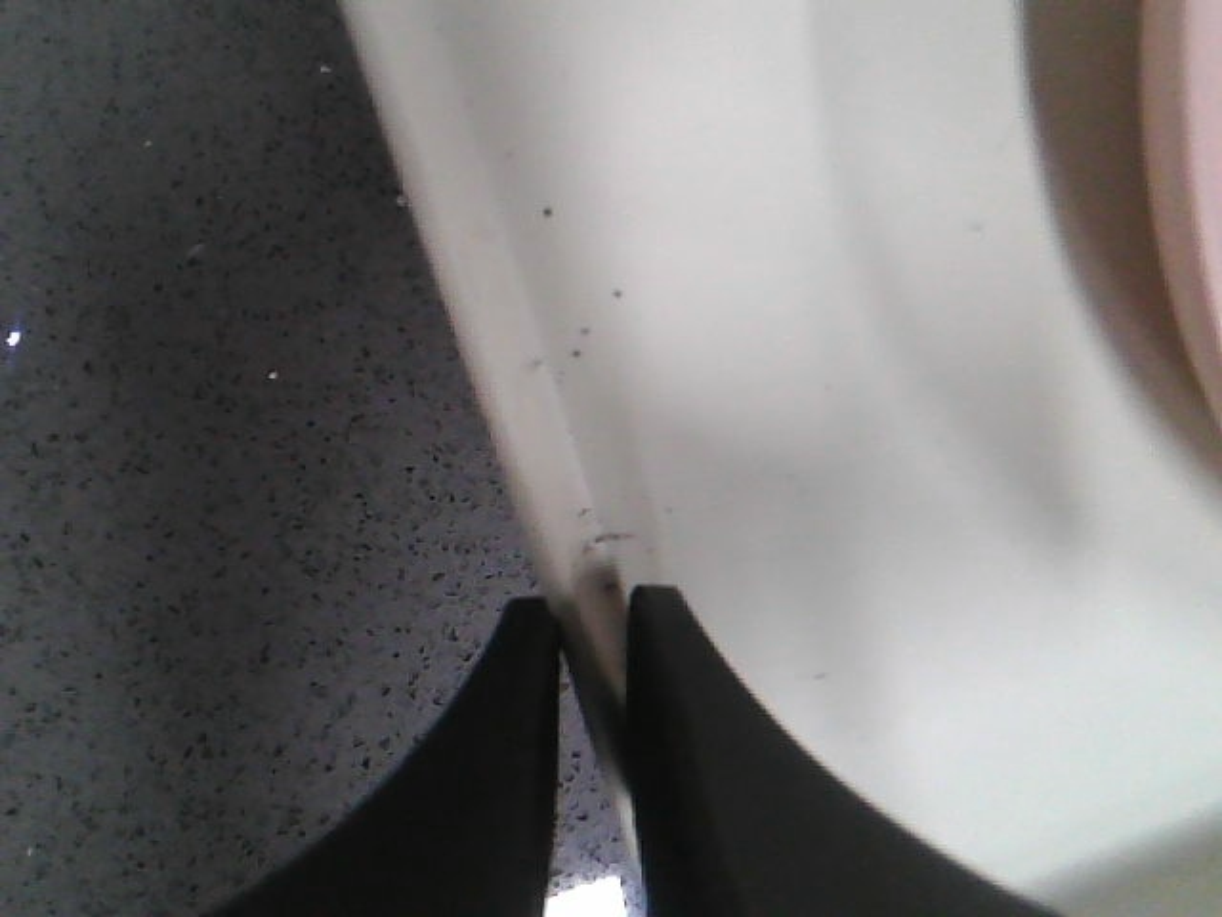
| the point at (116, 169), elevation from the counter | 0 millimetres |
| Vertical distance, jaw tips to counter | 123 millimetres |
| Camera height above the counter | 246 millimetres |
